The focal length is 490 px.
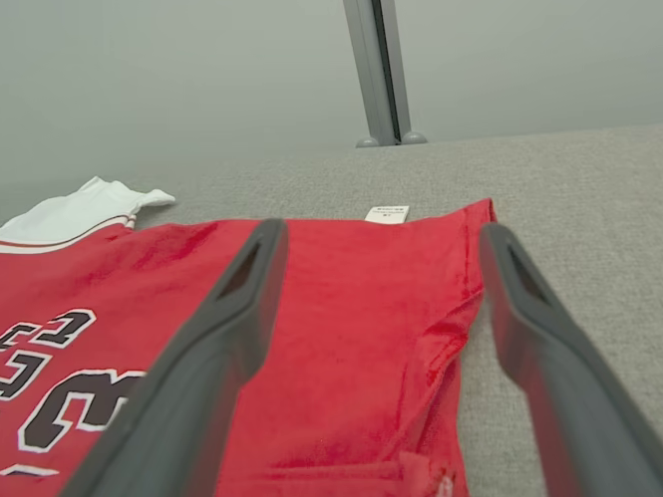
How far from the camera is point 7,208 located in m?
0.488

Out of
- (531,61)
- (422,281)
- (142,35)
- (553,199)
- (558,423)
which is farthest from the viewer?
(142,35)

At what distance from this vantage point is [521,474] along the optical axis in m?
0.176

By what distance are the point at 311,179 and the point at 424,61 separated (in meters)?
0.347

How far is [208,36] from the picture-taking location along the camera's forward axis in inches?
27.30

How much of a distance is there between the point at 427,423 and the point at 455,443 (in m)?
0.012

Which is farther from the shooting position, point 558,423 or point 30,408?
point 30,408

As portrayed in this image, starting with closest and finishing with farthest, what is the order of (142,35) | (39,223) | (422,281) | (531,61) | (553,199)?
(422,281) < (553,199) < (39,223) < (531,61) < (142,35)

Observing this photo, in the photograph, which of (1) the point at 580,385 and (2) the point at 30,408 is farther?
(2) the point at 30,408

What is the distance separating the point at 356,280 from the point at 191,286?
0.300 feet

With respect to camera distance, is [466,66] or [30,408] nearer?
[30,408]

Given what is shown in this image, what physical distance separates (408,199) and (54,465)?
0.238m

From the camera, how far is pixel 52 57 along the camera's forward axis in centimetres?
78.2

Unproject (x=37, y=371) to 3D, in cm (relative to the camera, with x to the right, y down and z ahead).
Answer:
(-15.0, 6.2, 26.9)

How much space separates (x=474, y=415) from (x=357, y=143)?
590 mm

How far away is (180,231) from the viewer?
32.0 cm

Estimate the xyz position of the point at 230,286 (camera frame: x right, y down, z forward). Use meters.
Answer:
(-0.018, 0.007, 0.090)

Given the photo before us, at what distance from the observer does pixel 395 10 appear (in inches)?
23.99

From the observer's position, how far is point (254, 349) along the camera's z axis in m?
0.086

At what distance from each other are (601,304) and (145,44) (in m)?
0.724

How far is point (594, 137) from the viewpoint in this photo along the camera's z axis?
368 mm

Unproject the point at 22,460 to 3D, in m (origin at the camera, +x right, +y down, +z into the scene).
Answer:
(-0.133, 0.091, 0.229)

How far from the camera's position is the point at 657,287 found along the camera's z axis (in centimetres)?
22.3
